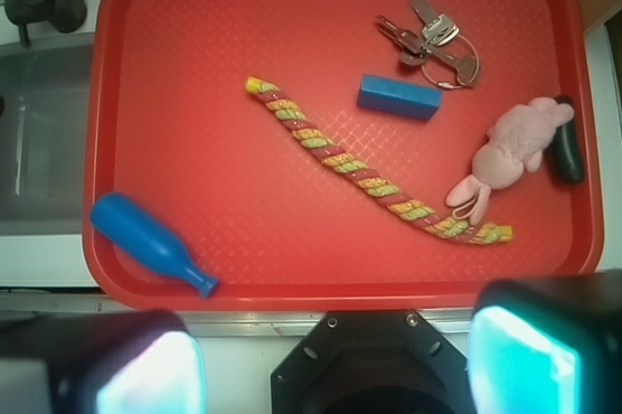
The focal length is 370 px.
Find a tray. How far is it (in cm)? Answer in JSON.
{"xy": [337, 267], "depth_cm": 29.4}
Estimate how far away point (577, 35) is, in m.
0.303
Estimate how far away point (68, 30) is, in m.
0.307
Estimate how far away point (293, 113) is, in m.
0.296
